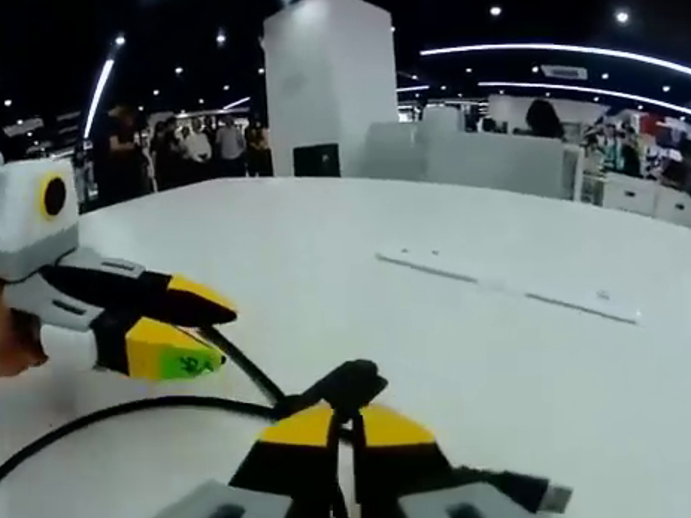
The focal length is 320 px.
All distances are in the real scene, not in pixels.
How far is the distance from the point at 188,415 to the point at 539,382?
0.704ft

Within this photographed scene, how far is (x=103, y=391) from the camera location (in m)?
0.158

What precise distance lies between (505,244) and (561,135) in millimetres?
1701

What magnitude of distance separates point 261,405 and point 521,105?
7220mm

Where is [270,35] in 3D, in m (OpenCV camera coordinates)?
(-0.809, -2.442, 2.707)

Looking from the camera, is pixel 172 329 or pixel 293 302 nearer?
pixel 172 329

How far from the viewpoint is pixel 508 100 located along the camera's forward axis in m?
5.435

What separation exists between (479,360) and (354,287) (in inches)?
5.80

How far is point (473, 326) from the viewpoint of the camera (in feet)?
0.740

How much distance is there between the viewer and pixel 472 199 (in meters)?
0.696

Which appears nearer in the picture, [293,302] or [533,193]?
[293,302]

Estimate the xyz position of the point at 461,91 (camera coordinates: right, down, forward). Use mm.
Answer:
(2241, -3196, 5090)

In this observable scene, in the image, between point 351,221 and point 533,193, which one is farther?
point 533,193

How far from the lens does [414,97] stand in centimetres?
519.7

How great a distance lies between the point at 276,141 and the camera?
125.36 inches

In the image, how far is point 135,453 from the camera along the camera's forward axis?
0.118 metres

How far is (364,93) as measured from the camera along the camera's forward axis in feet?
9.083

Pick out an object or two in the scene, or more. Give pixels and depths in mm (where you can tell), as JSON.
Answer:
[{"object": "white desk", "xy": [488, 326], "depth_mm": 223}, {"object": "black charging cable", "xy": [112, 412]}]
